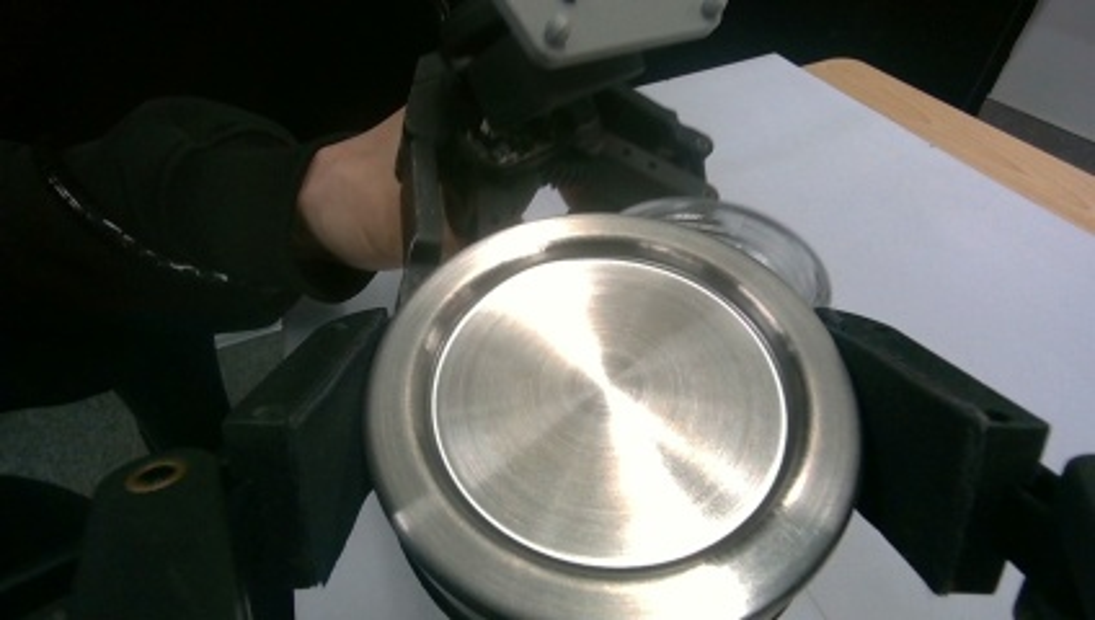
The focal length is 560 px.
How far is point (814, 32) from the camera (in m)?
0.906
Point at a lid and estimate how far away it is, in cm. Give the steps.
Position in the image: (613, 443)
Opposite edges: (370, 415), (853, 415)
Span in pixels = 853 − 370 = 483 px
Real span ≈ 6.5 cm
Distance = focal length × real span ÷ span in pixels = 560 × 6.5 ÷ 483 = 7.5 cm
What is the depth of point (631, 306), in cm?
8.5
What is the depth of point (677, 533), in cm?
6.8
